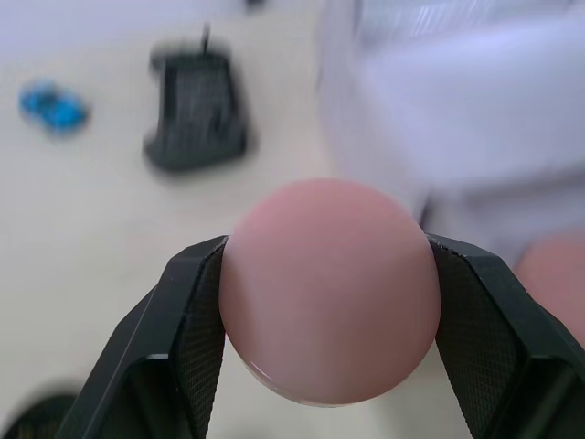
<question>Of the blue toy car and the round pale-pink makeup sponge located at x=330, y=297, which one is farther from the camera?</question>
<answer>the blue toy car</answer>
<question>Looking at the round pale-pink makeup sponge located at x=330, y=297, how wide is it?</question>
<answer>approximately 5.0 cm</answer>
